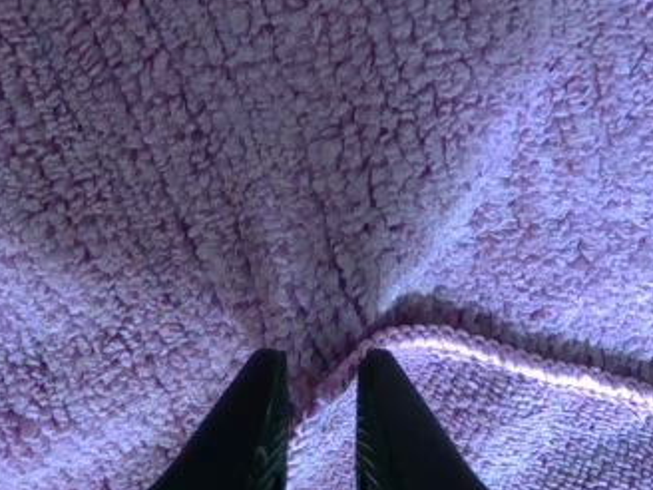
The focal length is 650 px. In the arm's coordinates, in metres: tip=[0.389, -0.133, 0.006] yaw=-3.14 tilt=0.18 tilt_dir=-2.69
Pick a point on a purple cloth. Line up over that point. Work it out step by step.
Purple cloth: at (182, 80)
Where the gripper would land: (300, 331)
Error right in the picture ≈ -0.017 m
Error up in the picture ≈ 0.042 m
Picture right, in the arm's axes = (cos(yaw), sin(yaw)) = (cos(-3.14), sin(-3.14)) = (-1.000, -0.002)
Picture up, in the arm's axes = (-sin(yaw), cos(yaw)) = (0.002, -1.000)
Move = error right × picture right + error up × picture up = -0.017 × (-1.000, -0.002) + 0.042 × (0.002, -1.000) = (0.017, -0.042) m
Target = tip + move = (0.389, -0.133) + (0.017, -0.042) = (0.406, -0.175) m
Length of the move = √(0.017² + (-0.042)²) = 0.045 m
Lined up to begin with (within 0.02 m)? 0.045 ≥ 0.02, so no
